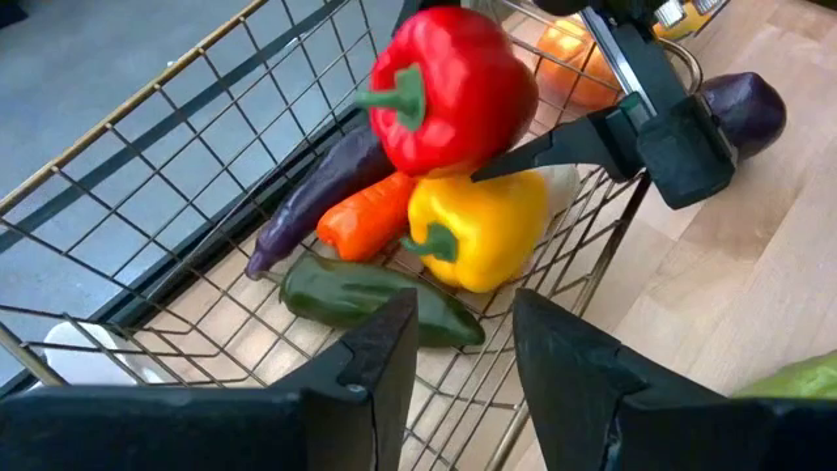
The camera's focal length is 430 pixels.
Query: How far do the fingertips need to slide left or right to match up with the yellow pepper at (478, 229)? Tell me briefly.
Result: Around 0.020 meters to the right.
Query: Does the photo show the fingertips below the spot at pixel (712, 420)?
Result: No.
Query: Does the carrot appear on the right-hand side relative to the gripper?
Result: no
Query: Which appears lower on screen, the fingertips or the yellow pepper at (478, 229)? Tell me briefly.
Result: In the image, the fingertips appear lower than the yellow pepper at (478, 229).
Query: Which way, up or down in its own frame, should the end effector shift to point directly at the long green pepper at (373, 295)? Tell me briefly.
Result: Go down.
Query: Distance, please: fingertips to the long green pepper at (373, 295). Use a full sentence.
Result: The fingertips are 0.148 meters from the long green pepper at (373, 295).
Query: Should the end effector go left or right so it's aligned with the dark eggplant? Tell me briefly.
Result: From what I can see, left.
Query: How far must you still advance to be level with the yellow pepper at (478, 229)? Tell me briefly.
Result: Close to 0.124 meters.
